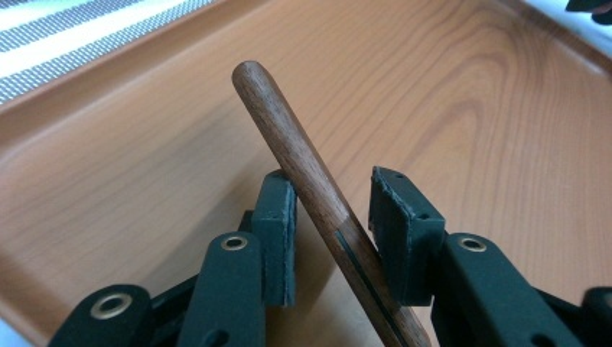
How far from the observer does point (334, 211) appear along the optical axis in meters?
0.083

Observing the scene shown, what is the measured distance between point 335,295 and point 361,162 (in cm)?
6.1

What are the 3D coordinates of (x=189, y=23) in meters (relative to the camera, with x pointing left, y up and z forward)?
(0.055, 0.071, 0.148)

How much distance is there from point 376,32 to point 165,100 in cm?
14.1

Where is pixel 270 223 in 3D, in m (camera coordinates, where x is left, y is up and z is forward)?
(0.008, -0.011, 0.071)

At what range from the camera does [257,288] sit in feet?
0.185

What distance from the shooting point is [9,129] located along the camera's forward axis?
103 millimetres

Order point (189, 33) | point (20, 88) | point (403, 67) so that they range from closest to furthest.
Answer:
point (20, 88), point (189, 33), point (403, 67)

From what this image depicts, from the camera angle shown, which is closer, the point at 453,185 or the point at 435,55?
the point at 453,185

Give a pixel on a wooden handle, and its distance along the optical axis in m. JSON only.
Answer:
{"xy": [303, 180], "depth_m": 0.084}

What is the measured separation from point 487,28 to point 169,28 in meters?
0.245

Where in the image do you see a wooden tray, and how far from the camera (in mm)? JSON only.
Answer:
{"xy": [468, 94], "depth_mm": 200}

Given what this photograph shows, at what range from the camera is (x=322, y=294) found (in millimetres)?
112

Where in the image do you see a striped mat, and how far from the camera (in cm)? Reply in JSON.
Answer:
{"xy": [64, 49], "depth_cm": 13.3}

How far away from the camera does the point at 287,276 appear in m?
0.076

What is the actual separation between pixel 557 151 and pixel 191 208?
22.0 centimetres

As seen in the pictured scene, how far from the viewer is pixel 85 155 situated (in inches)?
4.36

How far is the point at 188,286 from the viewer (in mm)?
68

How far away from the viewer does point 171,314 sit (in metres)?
0.064

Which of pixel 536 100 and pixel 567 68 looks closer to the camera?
pixel 536 100
